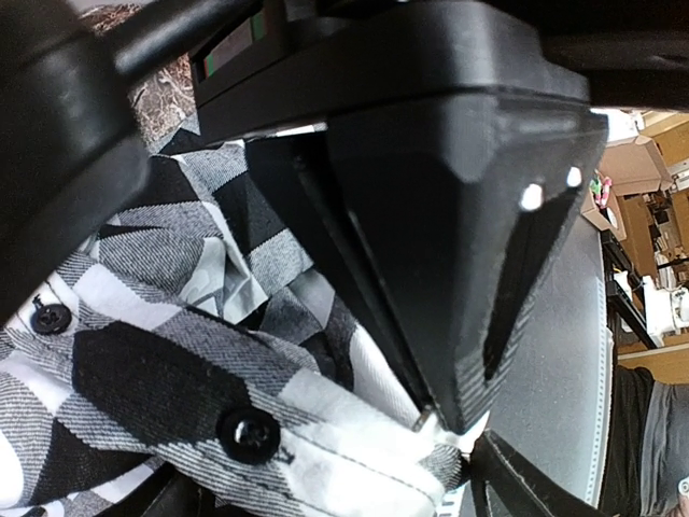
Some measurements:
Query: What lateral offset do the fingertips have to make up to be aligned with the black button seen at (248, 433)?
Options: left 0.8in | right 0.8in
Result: left 0.8in
